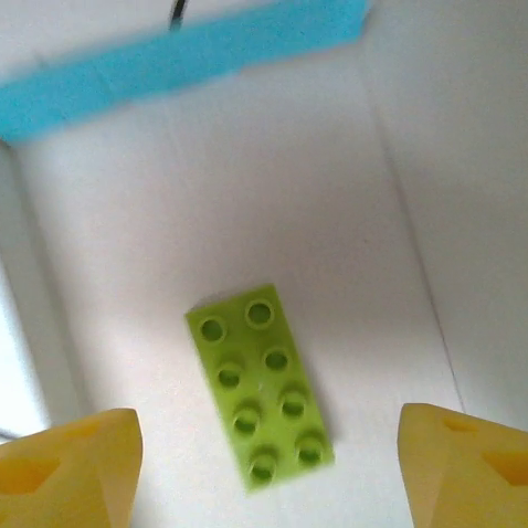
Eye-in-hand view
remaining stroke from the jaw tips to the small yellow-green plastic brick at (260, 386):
1.7 inches
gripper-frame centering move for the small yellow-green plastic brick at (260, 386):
left by 0.1 inches / down by 1.0 inches
